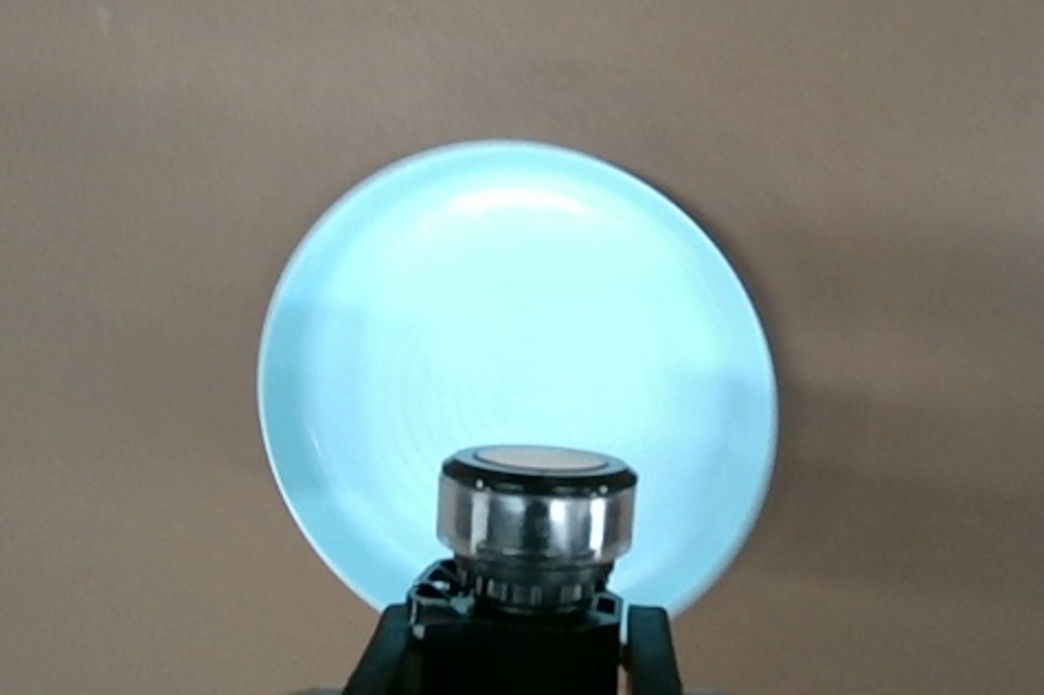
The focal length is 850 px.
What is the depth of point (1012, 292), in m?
0.284
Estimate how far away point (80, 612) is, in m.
0.364
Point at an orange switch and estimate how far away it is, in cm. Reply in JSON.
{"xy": [536, 584], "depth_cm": 14.2}
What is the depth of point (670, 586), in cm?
30.8
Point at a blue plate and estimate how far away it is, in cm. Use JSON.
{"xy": [417, 332], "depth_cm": 31.0}
